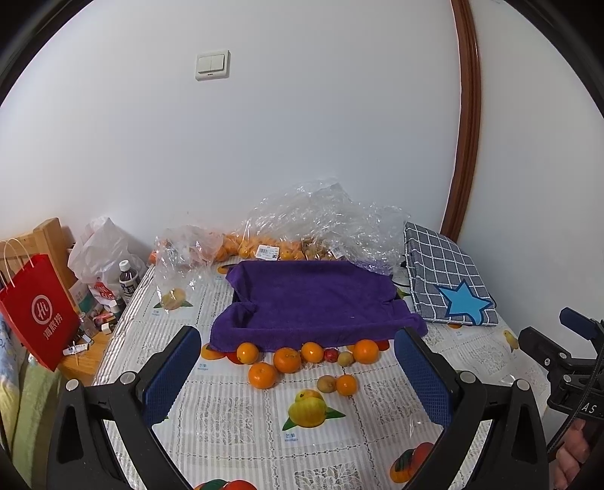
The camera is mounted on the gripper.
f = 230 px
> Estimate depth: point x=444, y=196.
Depth: 69.9 cm.
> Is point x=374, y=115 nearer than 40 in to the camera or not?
Yes
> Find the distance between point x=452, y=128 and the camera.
I'd estimate 56.5 cm.
